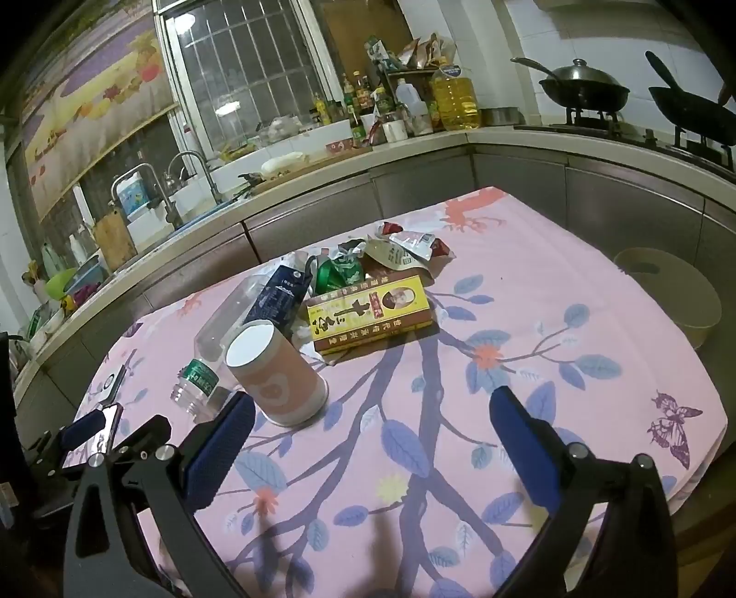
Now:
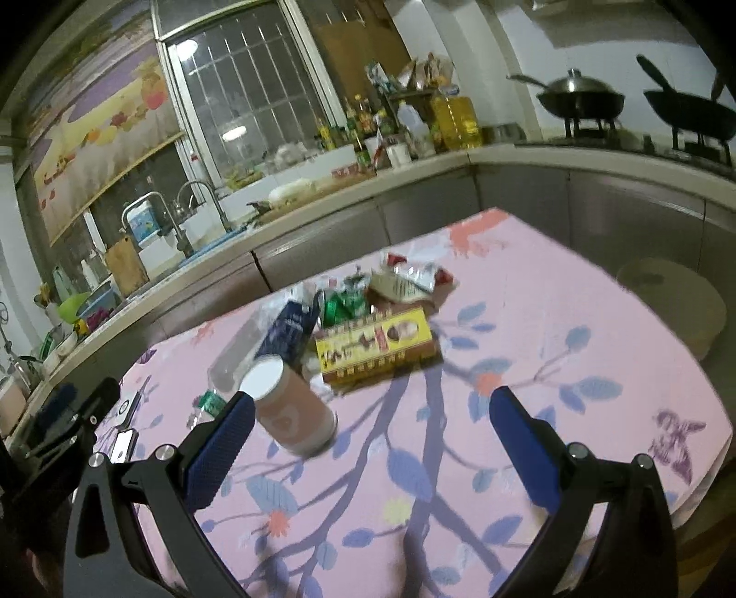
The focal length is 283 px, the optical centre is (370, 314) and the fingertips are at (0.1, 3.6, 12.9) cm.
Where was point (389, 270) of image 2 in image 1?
[384, 238]
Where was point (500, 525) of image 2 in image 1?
[501, 503]
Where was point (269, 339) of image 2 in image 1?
[258, 305]
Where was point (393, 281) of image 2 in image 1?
[389, 249]
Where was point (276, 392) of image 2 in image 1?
[265, 359]
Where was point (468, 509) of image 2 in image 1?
[467, 486]
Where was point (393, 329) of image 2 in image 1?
[388, 296]
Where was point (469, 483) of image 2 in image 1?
[468, 459]
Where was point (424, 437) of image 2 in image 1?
[420, 409]
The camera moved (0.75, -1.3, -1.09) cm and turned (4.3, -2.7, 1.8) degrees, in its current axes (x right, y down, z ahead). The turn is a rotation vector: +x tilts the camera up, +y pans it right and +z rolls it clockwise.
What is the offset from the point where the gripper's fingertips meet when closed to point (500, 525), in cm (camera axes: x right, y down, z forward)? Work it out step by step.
Match in image 1: (501, 503)
Lens distortion: too large to triangulate
Depth by eye ≈ 14.2 cm
Right of the camera ≈ 9.1 cm
Down from the camera ≈ 14.8 cm
Offset = (right, down, depth) - fingertips = (9.1, 14.8, 14.2) - (0.1, 3.6, 12.9) = (9.0, 11.2, 1.3) cm
Between the fingers? no
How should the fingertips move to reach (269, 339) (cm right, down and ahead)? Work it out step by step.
Match in image 1: (258, 305)
Lens distortion: too large to triangulate
Depth by eye ≈ 30.9 cm
Right of the camera ≈ -11.6 cm
Down from the camera ≈ 2.9 cm
Offset = (right, down, depth) - fingertips = (-11.6, 2.9, 30.9) - (0.1, 3.6, 12.9) = (-11.7, -0.7, 18.0) cm
Between the fingers? no
